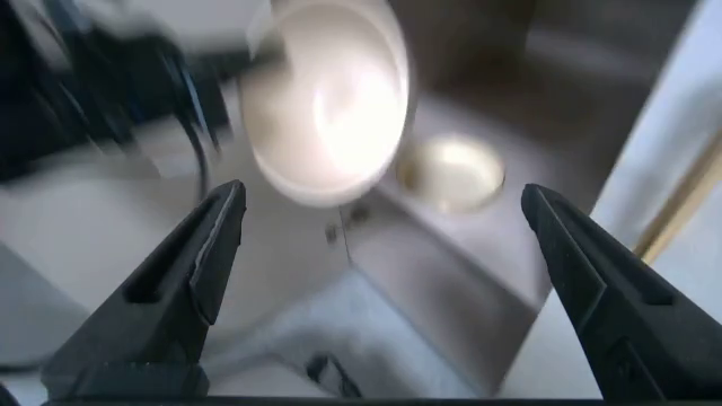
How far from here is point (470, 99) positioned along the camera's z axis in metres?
0.619

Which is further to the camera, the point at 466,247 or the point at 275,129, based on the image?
the point at 466,247

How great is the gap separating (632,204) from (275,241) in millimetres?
508

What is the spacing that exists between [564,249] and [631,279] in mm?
18

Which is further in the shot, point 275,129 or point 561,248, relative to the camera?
point 275,129

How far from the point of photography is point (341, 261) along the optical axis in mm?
744

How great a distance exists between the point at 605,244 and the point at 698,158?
0.422 ft

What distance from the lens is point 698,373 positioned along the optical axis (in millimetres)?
61

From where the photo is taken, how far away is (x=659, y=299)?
0.244ft

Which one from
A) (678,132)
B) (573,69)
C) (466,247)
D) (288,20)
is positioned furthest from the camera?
(573,69)

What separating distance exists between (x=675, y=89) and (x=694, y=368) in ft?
0.555

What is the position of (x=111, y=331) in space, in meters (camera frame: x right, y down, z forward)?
(-0.044, 0.023, 0.064)

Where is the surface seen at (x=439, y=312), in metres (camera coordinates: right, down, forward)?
(0.143, 0.200, 0.665)

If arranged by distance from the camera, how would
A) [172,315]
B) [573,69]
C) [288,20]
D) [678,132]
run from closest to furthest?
[172,315] → [678,132] → [288,20] → [573,69]

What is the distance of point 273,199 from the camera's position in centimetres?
57.1

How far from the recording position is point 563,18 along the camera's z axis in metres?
0.664

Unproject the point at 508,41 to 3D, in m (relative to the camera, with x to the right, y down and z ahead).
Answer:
(0.283, -0.307, 0.700)

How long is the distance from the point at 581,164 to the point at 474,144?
0.467 feet

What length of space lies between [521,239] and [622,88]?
34.0 cm

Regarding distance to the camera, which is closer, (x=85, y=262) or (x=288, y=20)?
(x=288, y=20)

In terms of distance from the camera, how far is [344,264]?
75.6cm

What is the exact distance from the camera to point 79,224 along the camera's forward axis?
455mm

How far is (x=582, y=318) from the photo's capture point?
0.088 metres
